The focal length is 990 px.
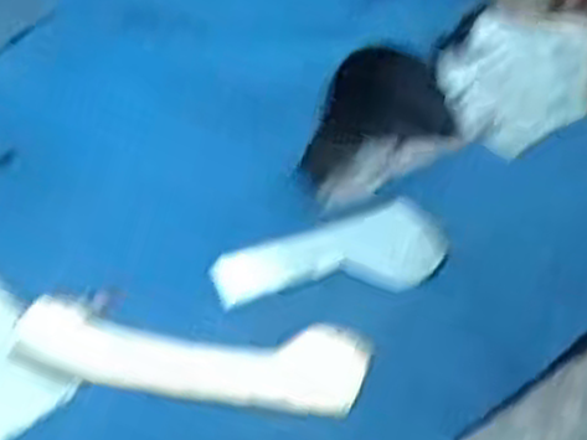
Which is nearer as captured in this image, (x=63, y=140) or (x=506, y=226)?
(x=506, y=226)

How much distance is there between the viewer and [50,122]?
74.4 centimetres

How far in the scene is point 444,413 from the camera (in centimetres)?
56.2

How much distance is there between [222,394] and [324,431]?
6.2cm

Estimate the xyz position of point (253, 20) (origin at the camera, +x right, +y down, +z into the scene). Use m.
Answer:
(-0.032, -0.162, 0.815)

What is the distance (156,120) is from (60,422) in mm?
262

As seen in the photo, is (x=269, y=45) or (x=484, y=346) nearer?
(x=484, y=346)

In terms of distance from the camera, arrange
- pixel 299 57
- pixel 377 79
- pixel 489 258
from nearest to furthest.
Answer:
pixel 489 258 → pixel 377 79 → pixel 299 57

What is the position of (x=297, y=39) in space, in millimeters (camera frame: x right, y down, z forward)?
(3, -144, 793)

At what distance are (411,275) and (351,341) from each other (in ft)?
0.20

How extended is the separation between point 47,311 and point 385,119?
269mm

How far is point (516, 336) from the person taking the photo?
0.59 meters

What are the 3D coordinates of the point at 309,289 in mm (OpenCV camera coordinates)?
(10, 43, 618)

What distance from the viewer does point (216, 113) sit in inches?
29.51

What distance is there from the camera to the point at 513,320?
599 mm

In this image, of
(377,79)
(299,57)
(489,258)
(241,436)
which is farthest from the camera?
(299,57)

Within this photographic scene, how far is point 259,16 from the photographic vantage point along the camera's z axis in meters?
0.82

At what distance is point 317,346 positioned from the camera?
0.59m

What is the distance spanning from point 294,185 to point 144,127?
127 mm

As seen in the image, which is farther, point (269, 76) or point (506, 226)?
point (269, 76)

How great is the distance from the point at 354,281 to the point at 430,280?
4.8cm

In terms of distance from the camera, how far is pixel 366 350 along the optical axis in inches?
23.08

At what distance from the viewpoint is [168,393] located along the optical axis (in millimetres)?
570
